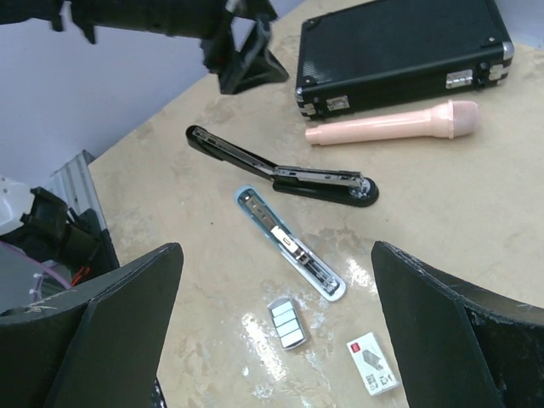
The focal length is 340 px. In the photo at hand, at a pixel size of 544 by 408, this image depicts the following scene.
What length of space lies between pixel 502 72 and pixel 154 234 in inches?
22.46

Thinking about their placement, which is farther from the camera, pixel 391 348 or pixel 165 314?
pixel 391 348

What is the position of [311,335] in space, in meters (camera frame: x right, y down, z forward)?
(0.038, 0.148, 0.390)

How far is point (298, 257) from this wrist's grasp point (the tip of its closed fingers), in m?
0.272

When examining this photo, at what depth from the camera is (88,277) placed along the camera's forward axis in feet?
1.808

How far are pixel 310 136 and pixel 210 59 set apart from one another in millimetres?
221

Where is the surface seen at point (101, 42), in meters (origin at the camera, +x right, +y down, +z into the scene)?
(-0.344, -0.323, 0.642)

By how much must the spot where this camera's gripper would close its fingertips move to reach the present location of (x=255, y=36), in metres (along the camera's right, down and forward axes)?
(-0.018, -0.164, 0.132)

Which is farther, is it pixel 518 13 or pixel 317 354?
pixel 518 13

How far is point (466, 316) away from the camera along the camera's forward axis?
0.075m

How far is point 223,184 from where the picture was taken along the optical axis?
56.1cm

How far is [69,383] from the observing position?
71 mm

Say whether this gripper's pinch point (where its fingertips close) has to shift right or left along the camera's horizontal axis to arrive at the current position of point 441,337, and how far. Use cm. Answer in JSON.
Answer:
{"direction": "right", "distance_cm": 4.4}

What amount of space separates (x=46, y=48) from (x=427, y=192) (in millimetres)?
697

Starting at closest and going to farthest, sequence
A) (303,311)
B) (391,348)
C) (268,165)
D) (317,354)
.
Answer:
(391,348)
(317,354)
(303,311)
(268,165)

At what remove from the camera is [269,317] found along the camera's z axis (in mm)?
418

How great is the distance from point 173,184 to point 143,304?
52.4 cm

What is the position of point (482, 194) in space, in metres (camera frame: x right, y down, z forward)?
(0.246, -0.018, 0.401)

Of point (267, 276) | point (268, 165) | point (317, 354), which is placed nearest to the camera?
point (317, 354)

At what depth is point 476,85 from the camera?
46.2 cm

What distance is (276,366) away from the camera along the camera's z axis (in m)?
0.386

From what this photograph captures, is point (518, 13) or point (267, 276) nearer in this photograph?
point (267, 276)

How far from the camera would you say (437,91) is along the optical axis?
19.01 inches

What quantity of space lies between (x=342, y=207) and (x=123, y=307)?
0.390 m

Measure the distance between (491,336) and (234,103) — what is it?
2.147 ft

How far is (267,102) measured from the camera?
62.8 cm

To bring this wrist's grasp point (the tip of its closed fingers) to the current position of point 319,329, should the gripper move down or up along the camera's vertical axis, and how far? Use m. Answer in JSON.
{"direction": "down", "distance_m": 0.123}
